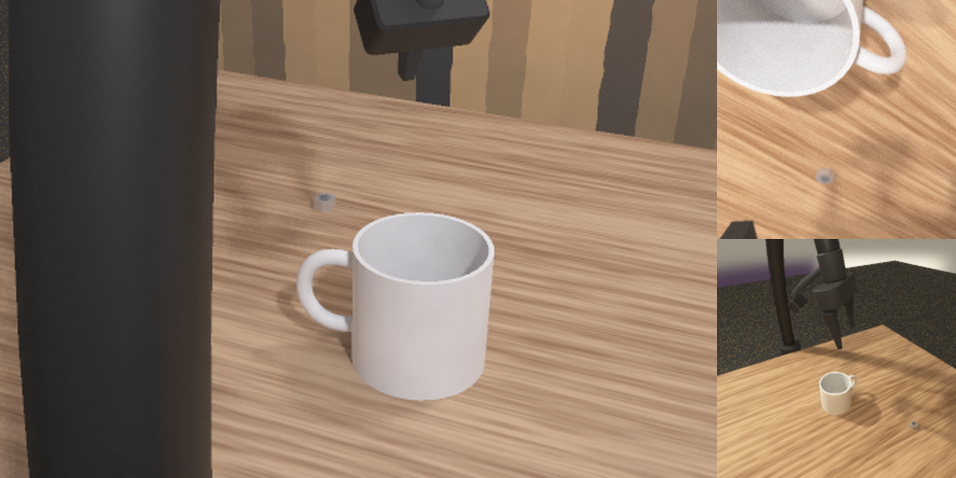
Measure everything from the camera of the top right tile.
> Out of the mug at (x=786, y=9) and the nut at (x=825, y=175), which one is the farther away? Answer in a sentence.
Comparing the nut at (x=825, y=175) and the mug at (x=786, y=9), the more distant object is the nut.
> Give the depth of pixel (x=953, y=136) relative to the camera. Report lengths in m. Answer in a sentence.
Pixel (x=953, y=136) is at a depth of 0.352 m.
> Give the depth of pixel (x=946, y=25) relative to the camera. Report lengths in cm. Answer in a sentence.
The depth of pixel (x=946, y=25) is 27.6 cm.
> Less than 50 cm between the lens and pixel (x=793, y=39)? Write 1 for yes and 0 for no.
1
